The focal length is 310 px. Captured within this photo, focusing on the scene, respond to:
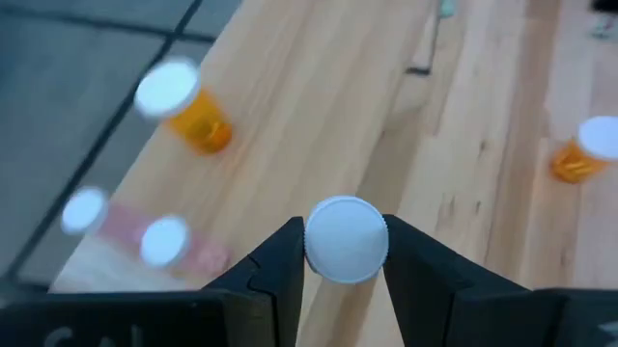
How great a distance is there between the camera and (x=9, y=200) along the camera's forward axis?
1.697 meters

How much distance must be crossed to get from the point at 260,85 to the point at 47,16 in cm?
304.3

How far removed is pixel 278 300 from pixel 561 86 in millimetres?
471

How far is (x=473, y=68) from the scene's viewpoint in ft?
1.378

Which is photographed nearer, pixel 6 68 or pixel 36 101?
pixel 36 101

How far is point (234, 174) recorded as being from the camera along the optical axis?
0.828 feet

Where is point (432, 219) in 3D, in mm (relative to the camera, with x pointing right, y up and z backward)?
(135, -48, -350)

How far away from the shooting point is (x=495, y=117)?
0.385m

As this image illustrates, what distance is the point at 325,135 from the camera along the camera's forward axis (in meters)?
0.250

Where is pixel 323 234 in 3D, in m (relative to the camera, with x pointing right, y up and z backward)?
(0.003, -0.018, -0.095)

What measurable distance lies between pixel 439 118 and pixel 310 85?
8.18 inches

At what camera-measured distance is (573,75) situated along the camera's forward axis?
0.387 metres

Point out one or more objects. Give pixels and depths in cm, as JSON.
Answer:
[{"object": "bottle", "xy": [345, 239], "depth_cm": 9.5}]

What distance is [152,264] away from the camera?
166 mm

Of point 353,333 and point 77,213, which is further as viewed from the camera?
point 353,333

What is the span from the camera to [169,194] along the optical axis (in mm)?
257

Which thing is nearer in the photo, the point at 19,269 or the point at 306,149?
the point at 306,149

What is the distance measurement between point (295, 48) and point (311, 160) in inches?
4.82
